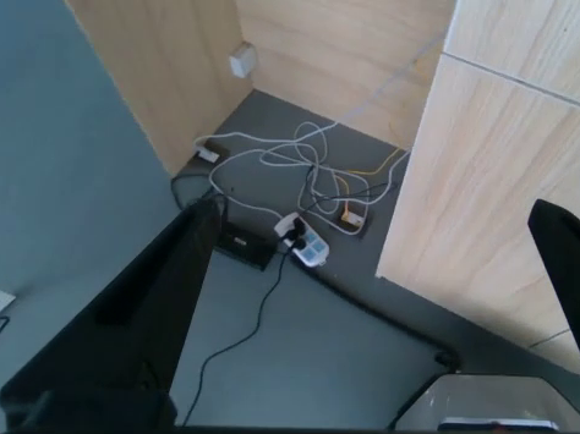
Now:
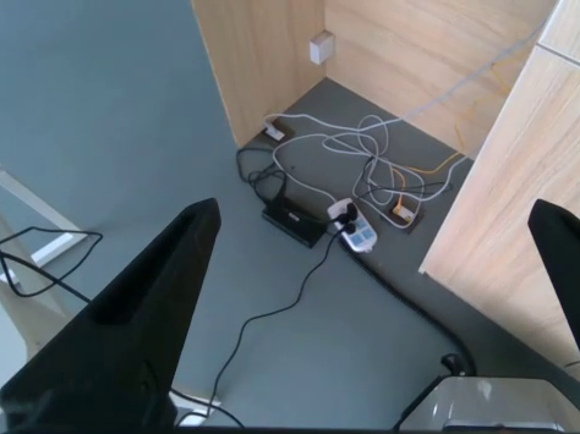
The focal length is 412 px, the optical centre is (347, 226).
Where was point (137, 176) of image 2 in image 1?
[65, 224]
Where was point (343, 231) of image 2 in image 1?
[293, 248]
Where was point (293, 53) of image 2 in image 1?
[213, 70]
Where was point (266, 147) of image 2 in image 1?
[201, 171]
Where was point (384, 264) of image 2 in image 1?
[340, 275]
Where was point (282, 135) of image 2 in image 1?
[216, 156]
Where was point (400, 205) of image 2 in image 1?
[348, 212]
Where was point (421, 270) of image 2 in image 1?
[378, 275]
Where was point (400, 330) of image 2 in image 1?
[366, 340]
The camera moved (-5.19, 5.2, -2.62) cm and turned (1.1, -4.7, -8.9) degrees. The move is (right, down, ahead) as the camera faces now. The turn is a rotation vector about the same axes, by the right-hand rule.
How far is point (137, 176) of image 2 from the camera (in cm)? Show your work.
Same point in image 1: (65, 224)
Lens distortion: small
Corrected for the turn = (65, 224) rotated by (-1.1, 4.7, 8.9) degrees = (115, 193)
Shift in x = 115 - 137 = -22 px
Pixels from centre = 115 - 347 = -232 px
Depth = (focal length * move right - pixels from centre * move ahead) / shift = (412 * (-5.19) - (-232) * (-2.62)) / (-22) = (-2138.28 - 607.84) / (-22) = -2746.12 / (-22) = 124.8 cm
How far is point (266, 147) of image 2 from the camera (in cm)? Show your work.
Same point in image 1: (201, 171)
Lens distortion: small
Corrected for the turn = (201, 171) rotated by (-1.1, 4.7, 8.9) degrees = (248, 161)
Shift in x = 248 - 266 = -18 px
Pixels from centre = 248 - 347 = -99 px
Depth = (focal length * move right - pixels from centre * move ahead) / shift = (412 * (-5.19) - (-99) * (-2.62)) / (-18) = (-2138.28 - 259.38) / (-18) = -2397.66 / (-18) = 133.2 cm
